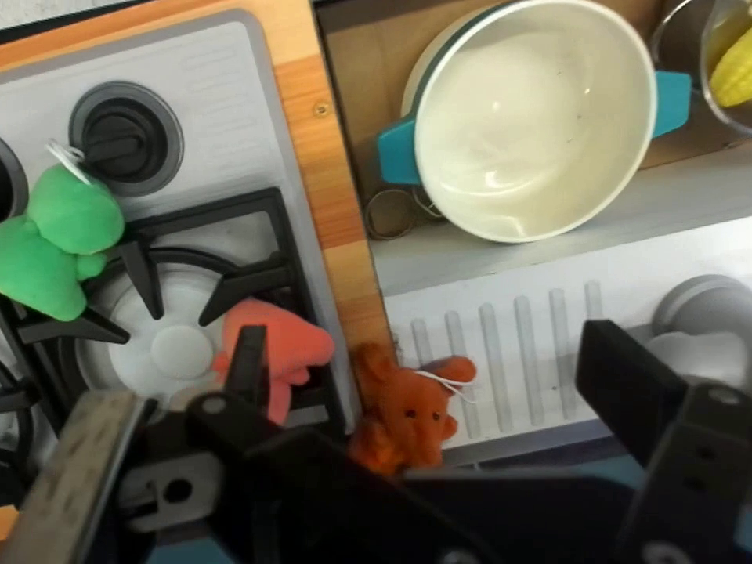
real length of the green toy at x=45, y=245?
I'd guess 5.9 cm.
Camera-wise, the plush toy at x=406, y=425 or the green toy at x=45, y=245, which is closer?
Looks like the green toy.
